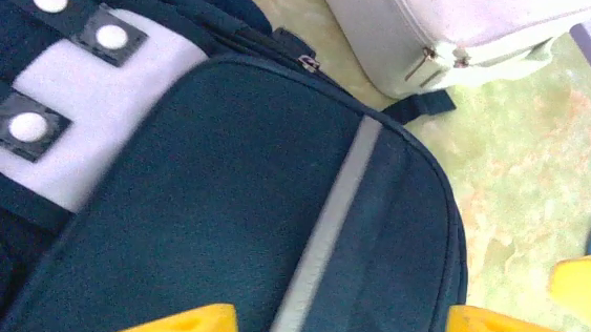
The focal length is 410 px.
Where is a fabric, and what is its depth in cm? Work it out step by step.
Pixel: (106, 98)
Edge pixels: (37, 58), (129, 136)
Apparent size = √((129 - 37)² + (136 - 58)²) = 121 px
Actual size ≈ 5.9 cm
Distance = focal length · actual size / apparent size = 410 · 5.9 / 121 = 20.0 cm
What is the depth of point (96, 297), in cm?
16.9
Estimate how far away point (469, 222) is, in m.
0.39
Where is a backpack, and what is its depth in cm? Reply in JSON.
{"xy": [234, 181], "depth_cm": 19.9}
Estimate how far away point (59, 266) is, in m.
0.17
